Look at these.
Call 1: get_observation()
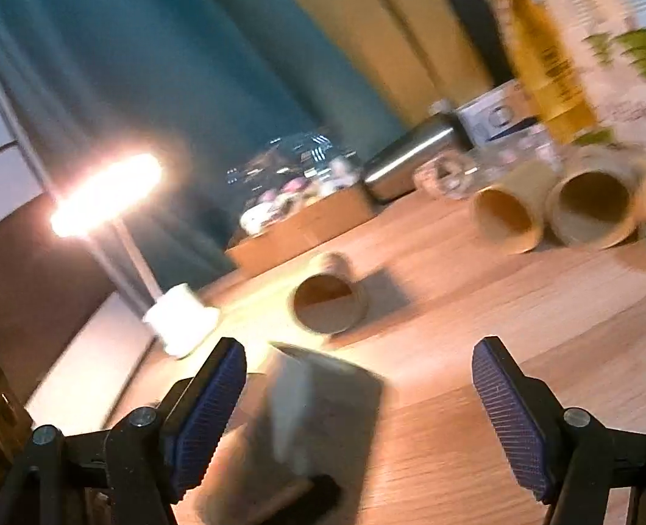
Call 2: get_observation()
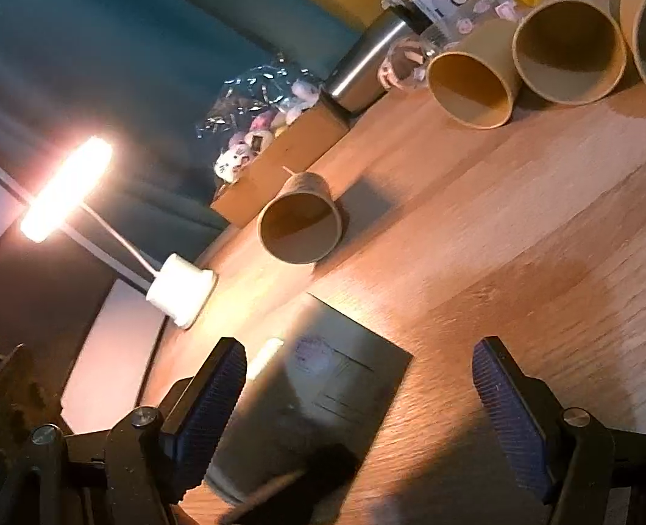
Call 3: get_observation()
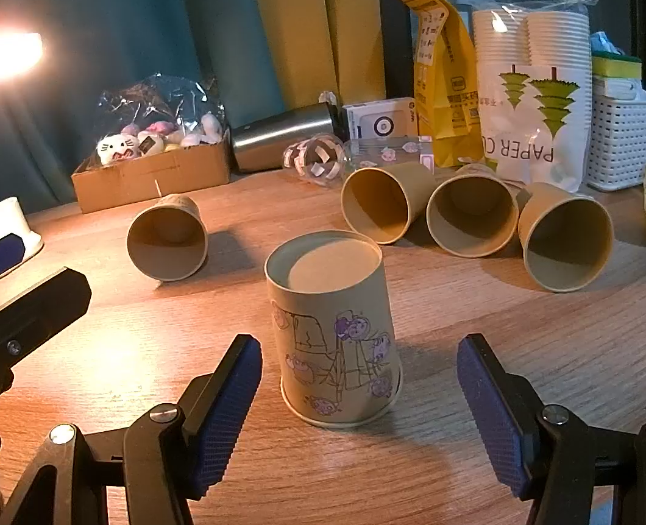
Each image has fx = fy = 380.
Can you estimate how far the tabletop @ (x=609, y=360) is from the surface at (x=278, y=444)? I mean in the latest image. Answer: 198 mm
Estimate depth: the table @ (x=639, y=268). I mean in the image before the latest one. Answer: 112 mm
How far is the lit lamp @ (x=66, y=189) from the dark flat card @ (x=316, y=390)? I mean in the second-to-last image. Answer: 427 mm
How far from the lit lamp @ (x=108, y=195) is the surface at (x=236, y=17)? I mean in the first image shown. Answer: 362 mm
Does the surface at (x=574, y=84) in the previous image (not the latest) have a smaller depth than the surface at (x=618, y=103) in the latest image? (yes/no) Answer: Yes
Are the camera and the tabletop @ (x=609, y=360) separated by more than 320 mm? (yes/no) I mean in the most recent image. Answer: No
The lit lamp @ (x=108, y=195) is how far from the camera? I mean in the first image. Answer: 415 mm
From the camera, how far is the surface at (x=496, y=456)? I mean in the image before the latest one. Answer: 124 mm
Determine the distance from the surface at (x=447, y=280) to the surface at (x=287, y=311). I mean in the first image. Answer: 220 mm
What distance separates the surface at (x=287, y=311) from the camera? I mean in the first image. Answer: 480 mm
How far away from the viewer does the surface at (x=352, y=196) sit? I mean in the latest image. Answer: 338 mm
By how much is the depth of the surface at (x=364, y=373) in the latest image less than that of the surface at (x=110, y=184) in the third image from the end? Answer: 249 mm
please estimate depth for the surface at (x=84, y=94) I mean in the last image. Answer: 477 mm
